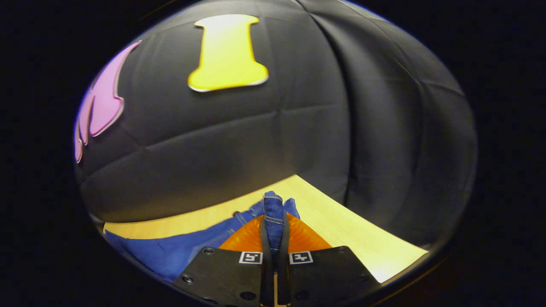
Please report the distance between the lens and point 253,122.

306 millimetres.

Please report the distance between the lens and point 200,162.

279 millimetres.

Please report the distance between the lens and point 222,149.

294 millimetres.

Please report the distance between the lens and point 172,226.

275 millimetres.

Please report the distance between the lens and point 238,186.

348 millimetres.

